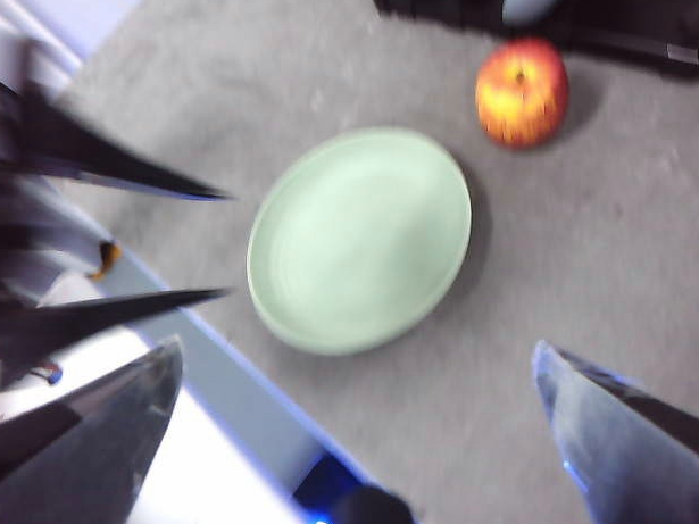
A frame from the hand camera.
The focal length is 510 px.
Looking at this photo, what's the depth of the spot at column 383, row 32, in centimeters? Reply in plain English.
The estimated depth of the spot at column 383, row 32 from the camera is 54.6 cm.

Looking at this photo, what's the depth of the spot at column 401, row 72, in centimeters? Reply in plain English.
The estimated depth of the spot at column 401, row 72 from the camera is 51.1 cm.

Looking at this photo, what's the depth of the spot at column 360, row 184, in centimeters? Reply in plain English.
The estimated depth of the spot at column 360, row 184 from the camera is 47.2 cm.

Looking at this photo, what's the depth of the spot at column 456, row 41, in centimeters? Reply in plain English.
The estimated depth of the spot at column 456, row 41 from the camera is 49.8 cm.

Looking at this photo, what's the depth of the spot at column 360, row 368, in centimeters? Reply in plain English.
The estimated depth of the spot at column 360, row 368 from the camera is 39.5 cm.

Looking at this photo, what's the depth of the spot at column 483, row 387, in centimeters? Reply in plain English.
The estimated depth of the spot at column 483, row 387 from the camera is 35.2 cm.

